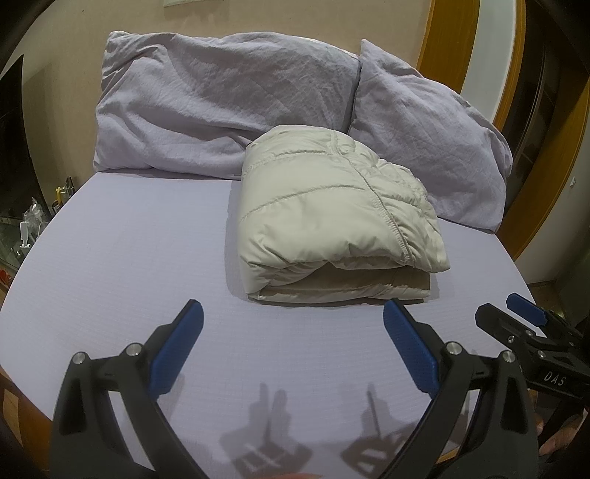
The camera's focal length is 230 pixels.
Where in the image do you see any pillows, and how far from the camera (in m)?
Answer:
(229, 100), 0.369 meters
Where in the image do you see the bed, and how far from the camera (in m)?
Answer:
(122, 251), 0.260 meters
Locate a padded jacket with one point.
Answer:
(332, 221)
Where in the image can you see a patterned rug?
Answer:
Not in this picture.
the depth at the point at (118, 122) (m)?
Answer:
0.337 meters.
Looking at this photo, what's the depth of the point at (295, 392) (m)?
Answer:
0.183 meters.
